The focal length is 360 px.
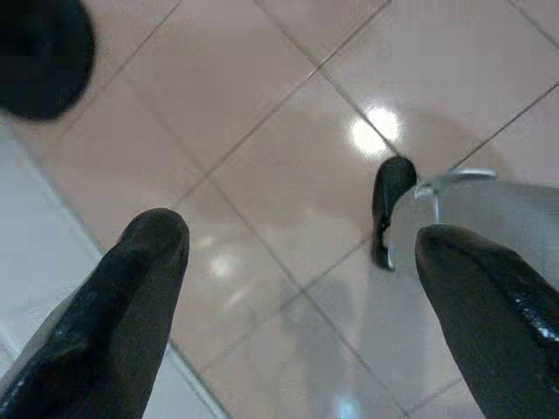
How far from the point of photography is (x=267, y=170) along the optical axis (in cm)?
65.7

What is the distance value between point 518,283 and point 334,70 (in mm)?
608

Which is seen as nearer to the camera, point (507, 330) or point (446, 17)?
point (507, 330)

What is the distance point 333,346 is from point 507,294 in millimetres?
646

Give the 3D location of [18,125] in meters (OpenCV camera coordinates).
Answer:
(-0.601, -0.191, 0.796)

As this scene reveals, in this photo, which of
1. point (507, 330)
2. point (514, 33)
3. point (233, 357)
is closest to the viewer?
point (507, 330)

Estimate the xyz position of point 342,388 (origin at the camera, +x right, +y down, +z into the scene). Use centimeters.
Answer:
(11.0, 33.4, 66.3)

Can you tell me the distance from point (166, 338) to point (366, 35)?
631 millimetres

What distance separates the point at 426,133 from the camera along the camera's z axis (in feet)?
1.95

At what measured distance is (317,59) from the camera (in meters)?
0.62

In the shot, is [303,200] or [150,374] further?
[303,200]

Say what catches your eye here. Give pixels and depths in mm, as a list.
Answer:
- tiled floor [261,114]: 650 mm

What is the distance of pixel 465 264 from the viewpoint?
77 mm

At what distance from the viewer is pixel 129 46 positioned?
0.70 meters

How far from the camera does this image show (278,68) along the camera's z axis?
2.086 feet

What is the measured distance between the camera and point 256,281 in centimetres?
68.2

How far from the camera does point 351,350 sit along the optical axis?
2.148ft

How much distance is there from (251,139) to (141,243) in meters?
0.60
